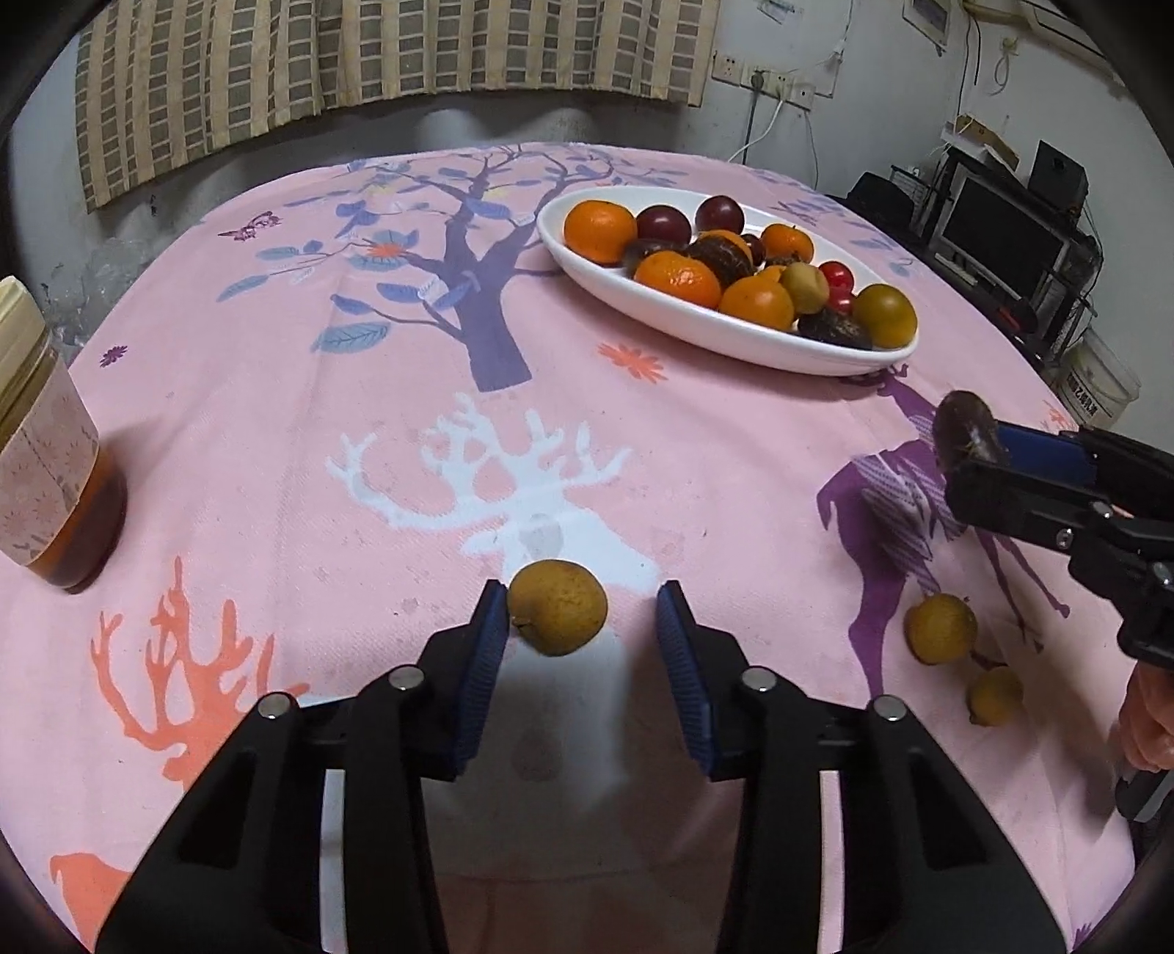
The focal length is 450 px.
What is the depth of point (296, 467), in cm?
14.4
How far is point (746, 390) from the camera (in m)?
0.20
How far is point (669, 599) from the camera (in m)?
0.11
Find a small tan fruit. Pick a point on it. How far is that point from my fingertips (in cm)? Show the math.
Where the fingertips would meet: at (580, 601), depth ≈ 13.1 cm
Small tan fruit: at (558, 606), depth ≈ 10.8 cm
Forward = object depth - fingertip depth = 10.8 - 13.1 = -2.3 cm
Right of the fingertips ≈ -0.5 cm
Down from the fingertips ≈ -0.5 cm
Distance = sqrt(forward^2 + right^2 + down^2) = sqrt((-2.3)^2 + (-0.5)^2 + (-0.5)^2) = 2.4 cm
